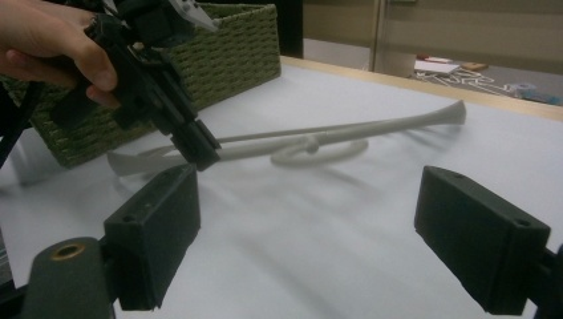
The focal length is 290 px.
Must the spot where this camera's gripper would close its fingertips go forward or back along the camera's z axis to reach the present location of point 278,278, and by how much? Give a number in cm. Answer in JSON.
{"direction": "forward", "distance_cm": 9.7}

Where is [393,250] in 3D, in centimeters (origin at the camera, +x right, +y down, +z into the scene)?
(8.6, 6.9, 21.9)

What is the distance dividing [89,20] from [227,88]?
26.1cm

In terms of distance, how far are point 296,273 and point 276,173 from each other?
0.119m

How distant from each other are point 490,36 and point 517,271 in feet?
5.594

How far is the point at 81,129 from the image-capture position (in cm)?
34.3

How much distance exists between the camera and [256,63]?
49.0 cm

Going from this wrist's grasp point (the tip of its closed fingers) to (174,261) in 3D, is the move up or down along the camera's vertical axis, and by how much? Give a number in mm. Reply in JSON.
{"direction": "down", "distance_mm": 20}

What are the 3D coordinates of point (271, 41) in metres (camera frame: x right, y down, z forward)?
(-0.015, -0.204, 0.495)

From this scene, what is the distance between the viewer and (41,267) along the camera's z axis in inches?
2.24

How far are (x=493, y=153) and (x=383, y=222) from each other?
0.528ft

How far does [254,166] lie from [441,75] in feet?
7.346

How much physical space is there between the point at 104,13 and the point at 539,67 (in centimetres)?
175.3

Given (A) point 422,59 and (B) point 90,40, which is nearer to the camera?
(B) point 90,40

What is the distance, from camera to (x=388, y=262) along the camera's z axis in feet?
0.692

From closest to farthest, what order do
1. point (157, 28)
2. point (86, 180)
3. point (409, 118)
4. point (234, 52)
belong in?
point (157, 28), point (86, 180), point (409, 118), point (234, 52)

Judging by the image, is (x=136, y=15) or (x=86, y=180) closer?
(x=136, y=15)

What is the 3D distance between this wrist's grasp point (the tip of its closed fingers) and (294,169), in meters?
0.197

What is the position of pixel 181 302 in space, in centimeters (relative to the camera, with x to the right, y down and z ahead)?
(-6.9, 10.0, 20.1)

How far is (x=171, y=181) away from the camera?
85 millimetres

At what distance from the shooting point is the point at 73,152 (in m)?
0.344

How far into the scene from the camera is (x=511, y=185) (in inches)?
10.27

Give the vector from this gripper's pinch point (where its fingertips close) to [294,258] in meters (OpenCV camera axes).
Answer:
(0.002, 0.067, 0.109)

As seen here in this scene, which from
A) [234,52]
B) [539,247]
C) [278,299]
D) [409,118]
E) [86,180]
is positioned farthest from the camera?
[234,52]

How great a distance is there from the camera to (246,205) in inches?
10.72

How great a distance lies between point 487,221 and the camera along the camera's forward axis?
0.071 metres

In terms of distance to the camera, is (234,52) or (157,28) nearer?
(157,28)
